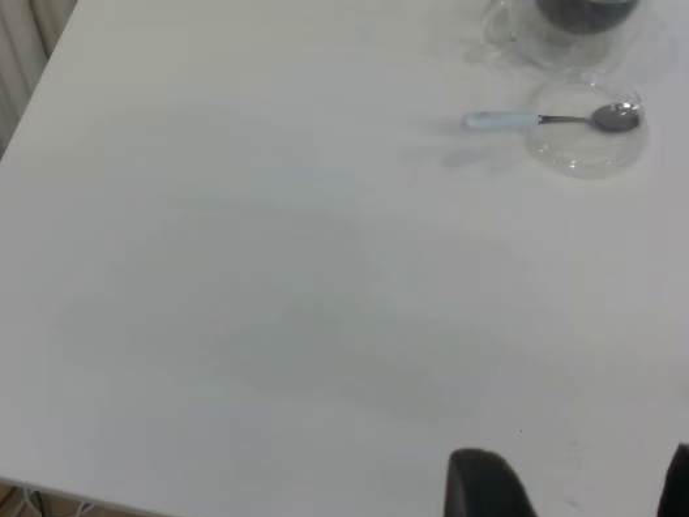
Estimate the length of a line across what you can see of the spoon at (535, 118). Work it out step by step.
Real span ≈ 12.4 cm
Edges: (463, 118), (640, 118)
Span in pixels = 640 − 463 = 177 px
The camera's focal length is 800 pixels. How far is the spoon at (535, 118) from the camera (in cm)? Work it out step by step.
Depth = focal length × real span ÷ span in pixels = 800 × 12.4 ÷ 177 = 56.0 cm
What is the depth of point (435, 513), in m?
0.465
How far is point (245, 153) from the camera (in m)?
0.577
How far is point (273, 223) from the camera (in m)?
0.551
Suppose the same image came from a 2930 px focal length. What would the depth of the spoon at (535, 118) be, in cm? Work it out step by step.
Depth = focal length × real span ÷ span in pixels = 2930 × 12.4 ÷ 177 = 205.3 cm
